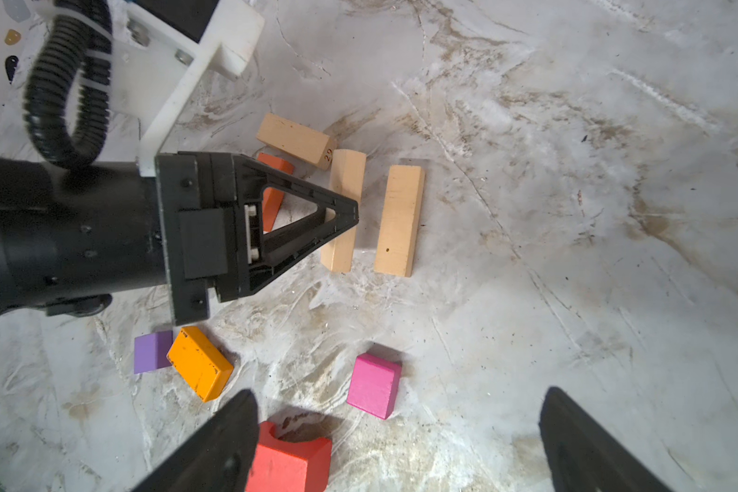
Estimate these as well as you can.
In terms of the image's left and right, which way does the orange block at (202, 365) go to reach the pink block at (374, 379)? right
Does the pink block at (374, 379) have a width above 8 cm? No
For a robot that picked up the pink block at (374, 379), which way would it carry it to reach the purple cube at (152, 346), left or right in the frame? left
